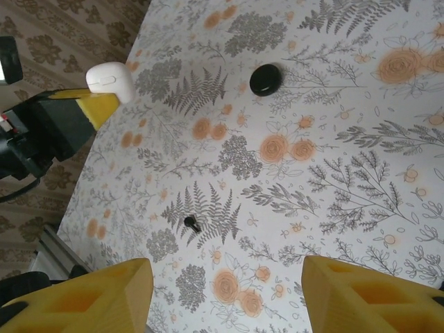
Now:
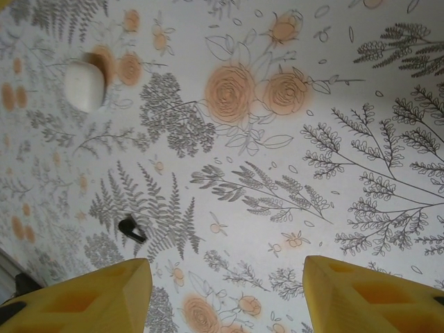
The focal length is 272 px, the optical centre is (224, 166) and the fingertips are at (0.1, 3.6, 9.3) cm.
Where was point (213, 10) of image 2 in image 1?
[272, 110]
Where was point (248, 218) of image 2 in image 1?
[271, 215]
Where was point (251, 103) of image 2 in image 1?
[284, 153]
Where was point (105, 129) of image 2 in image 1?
[192, 162]
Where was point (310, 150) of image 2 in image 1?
[311, 177]
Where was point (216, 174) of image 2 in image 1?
[257, 189]
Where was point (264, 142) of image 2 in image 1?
[288, 173]
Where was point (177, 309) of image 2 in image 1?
[209, 282]
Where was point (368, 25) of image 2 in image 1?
[342, 125]
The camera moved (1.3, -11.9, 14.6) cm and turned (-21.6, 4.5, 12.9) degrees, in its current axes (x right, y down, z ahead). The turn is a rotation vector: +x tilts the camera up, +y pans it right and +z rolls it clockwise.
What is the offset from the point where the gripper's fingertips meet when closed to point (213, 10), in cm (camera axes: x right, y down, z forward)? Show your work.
Match in image 1: (272, 110)
Lens distortion: small
Corrected for the turn = (272, 110) rotated by (21.6, -4.5, -12.9) degrees = (228, -19)
Disparity in y = -19 − 10 = -29 px
Pixels from centre = -19 − 166 = -185 px
Depth = (focal length × move down − pixels from centre × move ahead) ÷ disparity = (272 × (-11.9) − (-185) × 14.6) ÷ (-29) = (-3236.8 − (-2701)) ÷ (-29) = -535.8 ÷ (-29) = 18.5 cm
Right of the camera = (x − centre x) × depth ÷ focal length = (213 − 224) × 18.5 ÷ 272 = -0.7 cm
Down from the camera = (y − centre y) × depth ÷ focal length = (10 − 166) × 18.5 ÷ 272 = -10.6 cm
From the fingertips = (right, down, depth) − fingertips = (-0.7, -10.6, 18.5) − (0.1, 3.6, 9.3) = (-0.8, -14.2, 9.2) cm
Between the fingers? no
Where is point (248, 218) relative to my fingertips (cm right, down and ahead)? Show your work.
Match in image 1: (271, 215)
Lens distortion: small
Corrected for the turn = (271, 215) rotated by (21.6, -4.5, -12.9) degrees = (248, 103)
Disparity in y = 103 − 218 = -115 px
Pixels from centre = 103 − 166 = -63 px
Depth = (focal length × move down − pixels from centre × move ahead) ÷ disparity = (272 × (-11.9) − (-63) × 14.6) ÷ (-115) = (-3236.8 − (-919.8)) ÷ (-115) = -2317 ÷ (-115) = 20.1 cm
Right of the camera = (x − centre x) × depth ÷ focal length = (248 − 224) × 20.1 ÷ 272 = 1.8 cm
Down from the camera = (y − centre y) × depth ÷ focal length = (218 − 166) × 20.1 ÷ 272 = 3.8 cm
From the fingertips = (right, down, depth) − fingertips = (1.8, 3.8, 20.1) − (0.1, 3.6, 9.3) = (1.7, 0.2, 10.8) cm
Between the fingers? no
